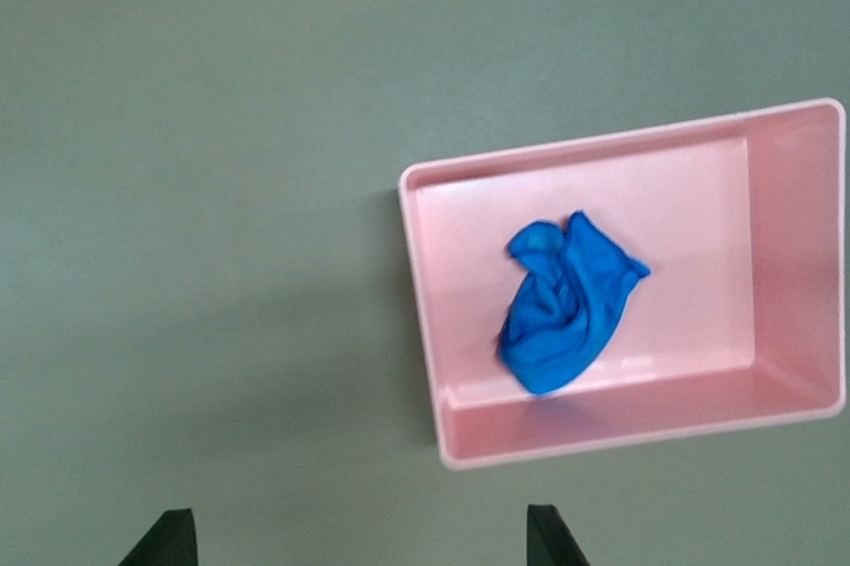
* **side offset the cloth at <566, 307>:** 16.4 centimeters to the right
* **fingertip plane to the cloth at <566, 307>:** 34.0 centimeters
